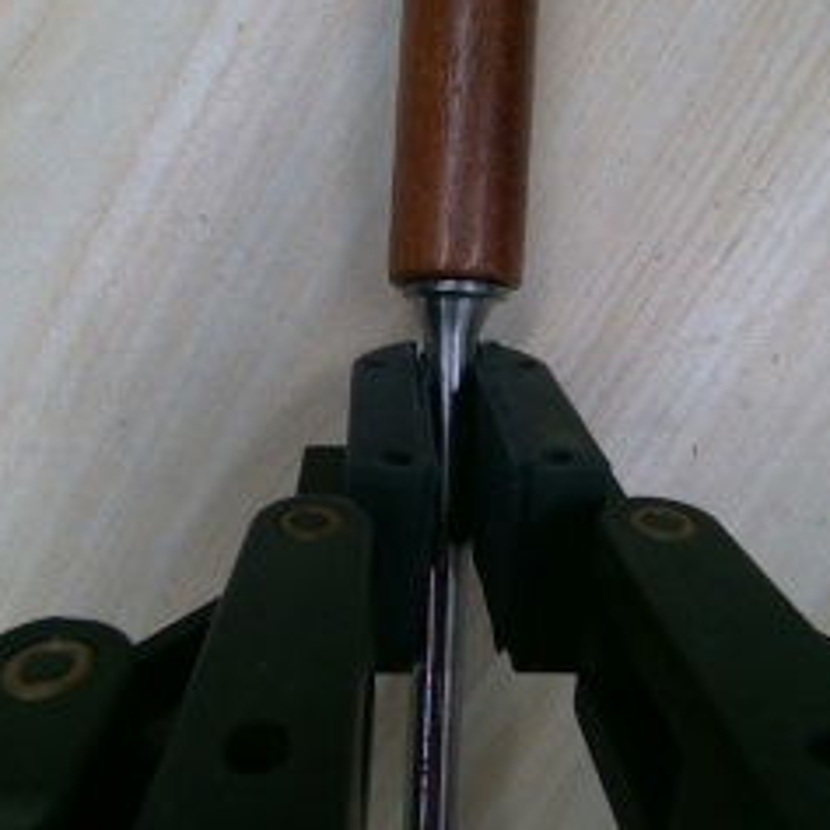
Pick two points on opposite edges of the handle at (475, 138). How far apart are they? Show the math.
Actual size ~ 1.5 cm
Edges: (395, 134), (528, 141)
Apparent size = sqrt((528 - 395)**2 + (141 - 134)**2) = 133 px
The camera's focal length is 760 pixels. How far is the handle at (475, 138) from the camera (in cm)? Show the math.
Distance from the camera = focal length * actual size / apparent size = 760 * 1.5 / 133 = 8.6 cm
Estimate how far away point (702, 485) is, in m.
0.110
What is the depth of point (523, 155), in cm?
8.9
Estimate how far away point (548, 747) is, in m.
0.112
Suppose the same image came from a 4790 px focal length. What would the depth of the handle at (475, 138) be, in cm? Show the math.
Distance from the camera = focal length * actual size / apparent size = 4790 * 1.5 / 133 = 54.0 cm
